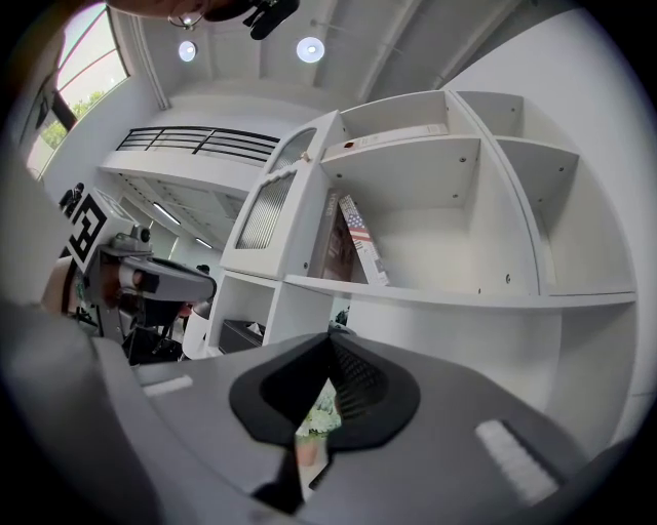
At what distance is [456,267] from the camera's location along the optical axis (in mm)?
351

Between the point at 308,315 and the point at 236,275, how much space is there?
8.86 inches

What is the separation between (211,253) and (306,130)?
739.2 cm

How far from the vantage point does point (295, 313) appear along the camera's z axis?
1.027ft

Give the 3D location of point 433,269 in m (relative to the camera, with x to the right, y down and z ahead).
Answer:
(0.288, 0.026, 0.384)

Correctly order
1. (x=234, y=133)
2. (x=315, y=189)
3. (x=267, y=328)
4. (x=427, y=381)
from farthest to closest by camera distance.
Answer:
1. (x=234, y=133)
2. (x=315, y=189)
3. (x=267, y=328)
4. (x=427, y=381)

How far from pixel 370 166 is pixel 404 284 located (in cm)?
33.5

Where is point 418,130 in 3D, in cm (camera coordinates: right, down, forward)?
(20.0, -29.3, 26.3)

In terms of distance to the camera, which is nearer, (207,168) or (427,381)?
(427,381)

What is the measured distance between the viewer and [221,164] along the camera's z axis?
1.857 meters

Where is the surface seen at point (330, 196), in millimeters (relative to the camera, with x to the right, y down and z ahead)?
(0, -175, 410)

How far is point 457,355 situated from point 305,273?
0.520 meters

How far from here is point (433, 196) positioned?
38.3cm

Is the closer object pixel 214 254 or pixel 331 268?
pixel 331 268

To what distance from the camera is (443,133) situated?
22.8 cm

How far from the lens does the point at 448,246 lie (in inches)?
14.87

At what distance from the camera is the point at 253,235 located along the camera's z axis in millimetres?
399

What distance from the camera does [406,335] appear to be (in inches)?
17.36

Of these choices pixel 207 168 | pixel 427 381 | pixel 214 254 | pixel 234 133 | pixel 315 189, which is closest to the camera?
pixel 427 381

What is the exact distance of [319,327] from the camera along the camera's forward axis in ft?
1.219

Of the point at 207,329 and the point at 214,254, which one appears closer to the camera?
the point at 207,329

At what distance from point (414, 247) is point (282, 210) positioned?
1.249 ft

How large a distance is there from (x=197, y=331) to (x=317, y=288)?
1025 millimetres
